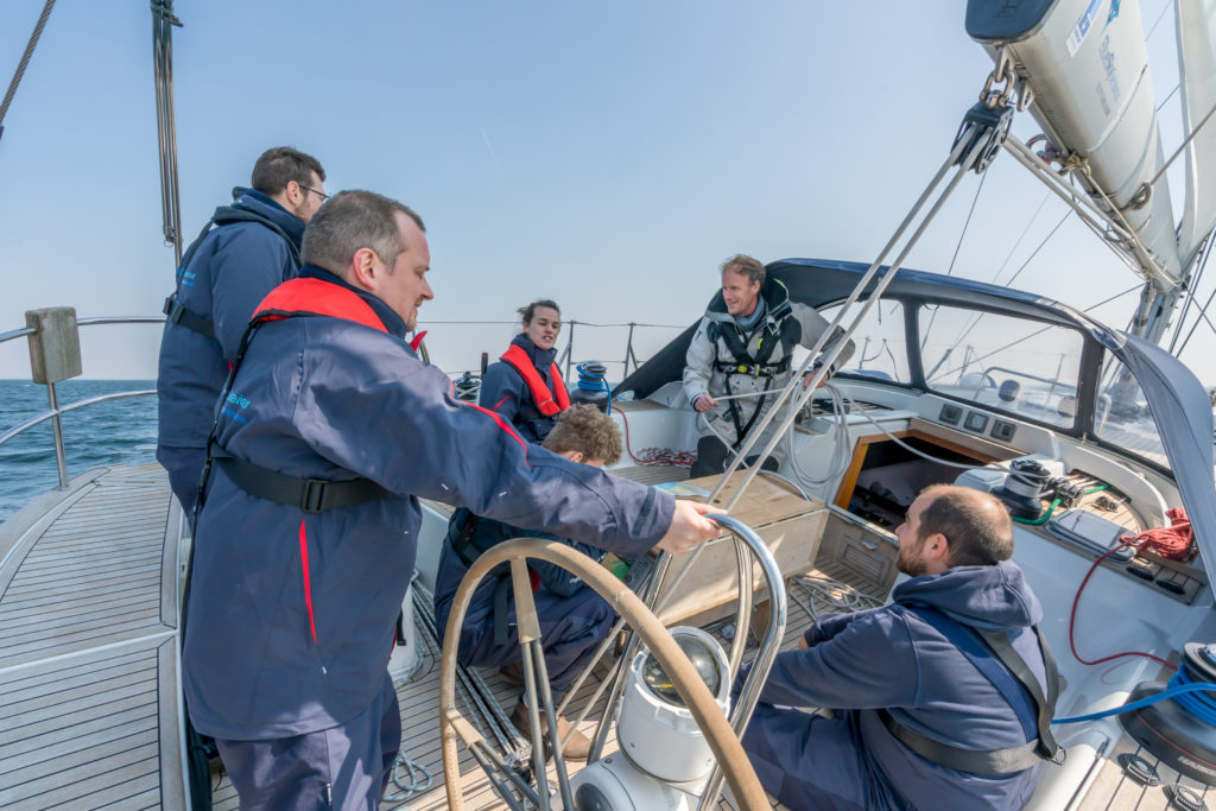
1. Is the white rope seen at (910, 448) or the red rope seen at (1074, 620) the nearer one? Answer in JSON.
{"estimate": "red rope"}
2. Give me the depth of the safety harness seen at (276, 480). Answer in feet. Roughly is fine. Answer in JSON.
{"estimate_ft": 4}
3. Could you tell me whether the safety harness seen at (276, 480) would fit into a gap 0.6 feet wide? Answer in JSON.
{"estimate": false}
4. Can you tell how far the boot seen at (563, 728) is from the camera? Answer in feet. Roughly is fine. Answer in JSON.
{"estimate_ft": 6}
